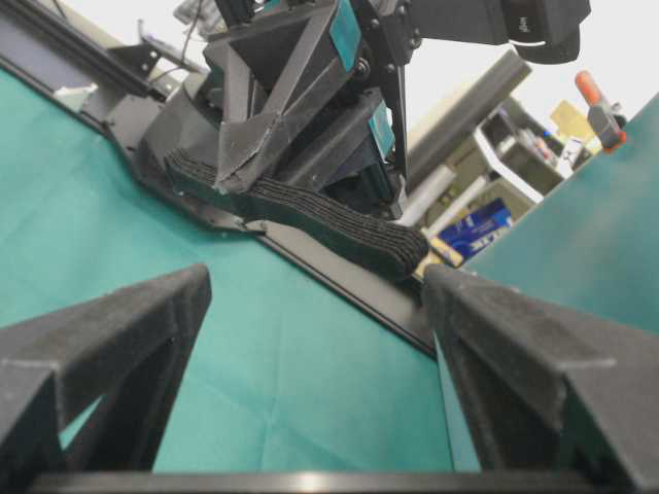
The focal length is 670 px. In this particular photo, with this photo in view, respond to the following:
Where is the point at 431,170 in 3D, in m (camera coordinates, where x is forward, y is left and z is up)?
(3.700, -0.583, 0.484)

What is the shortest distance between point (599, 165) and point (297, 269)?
40.4cm

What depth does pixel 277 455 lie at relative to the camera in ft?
1.733

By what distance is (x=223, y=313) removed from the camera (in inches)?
24.50

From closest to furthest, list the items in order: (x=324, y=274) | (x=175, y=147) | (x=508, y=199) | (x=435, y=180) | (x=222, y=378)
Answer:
(x=222, y=378)
(x=175, y=147)
(x=324, y=274)
(x=508, y=199)
(x=435, y=180)

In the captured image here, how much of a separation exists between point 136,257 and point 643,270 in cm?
48.2

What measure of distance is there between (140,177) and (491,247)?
0.505 m

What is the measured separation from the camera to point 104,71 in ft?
2.770

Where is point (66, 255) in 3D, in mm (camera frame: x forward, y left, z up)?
(534, 208, 2)

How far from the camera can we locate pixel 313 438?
57.5 centimetres

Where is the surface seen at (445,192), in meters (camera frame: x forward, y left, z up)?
(3.870, -0.687, 0.375)

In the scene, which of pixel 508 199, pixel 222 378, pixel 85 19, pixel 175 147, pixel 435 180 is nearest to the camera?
pixel 222 378

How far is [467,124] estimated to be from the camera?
327.4cm

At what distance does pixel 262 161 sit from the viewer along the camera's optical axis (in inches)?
7.06

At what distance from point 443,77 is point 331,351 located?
279.0cm

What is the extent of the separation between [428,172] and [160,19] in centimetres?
252.2

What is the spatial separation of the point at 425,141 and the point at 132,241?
289.8cm

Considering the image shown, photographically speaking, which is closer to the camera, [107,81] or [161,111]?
[161,111]

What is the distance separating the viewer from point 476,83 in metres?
3.186

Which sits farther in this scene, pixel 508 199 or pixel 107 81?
pixel 508 199

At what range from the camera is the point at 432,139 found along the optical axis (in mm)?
3350

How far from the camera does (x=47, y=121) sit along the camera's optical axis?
0.661 metres

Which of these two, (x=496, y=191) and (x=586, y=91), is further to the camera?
(x=496, y=191)
